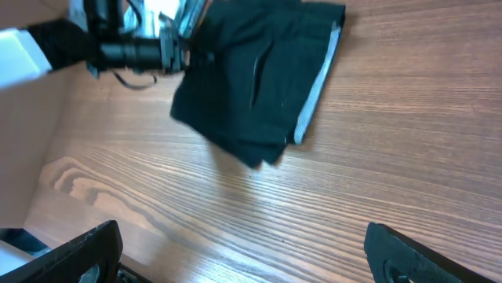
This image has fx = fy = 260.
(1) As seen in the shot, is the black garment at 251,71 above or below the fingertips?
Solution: above
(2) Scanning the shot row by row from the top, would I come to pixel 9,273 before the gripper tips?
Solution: no
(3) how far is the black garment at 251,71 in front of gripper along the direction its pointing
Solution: about 38.9 centimetres
